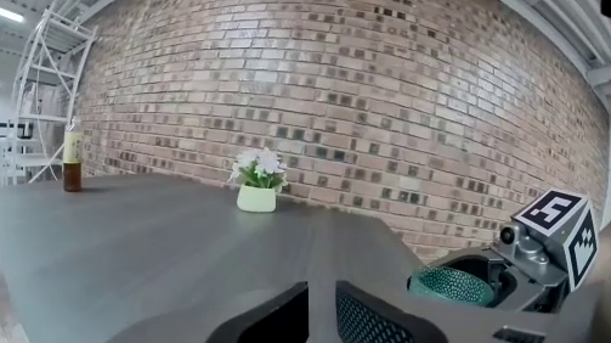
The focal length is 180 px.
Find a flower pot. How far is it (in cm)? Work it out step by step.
Position in the image: (254, 200)
Opposite edges: (238, 197), (275, 201)
Apparent size = √((275 - 238)² + (201 - 197)²) = 37 px
Physical size ≈ 11.3 cm
Distance from the camera = focal length · physical size / apparent size = 180 · 11.3 / 37 = 55.0 cm
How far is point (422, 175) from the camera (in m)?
0.77
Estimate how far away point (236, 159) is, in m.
0.78
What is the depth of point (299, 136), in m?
0.76
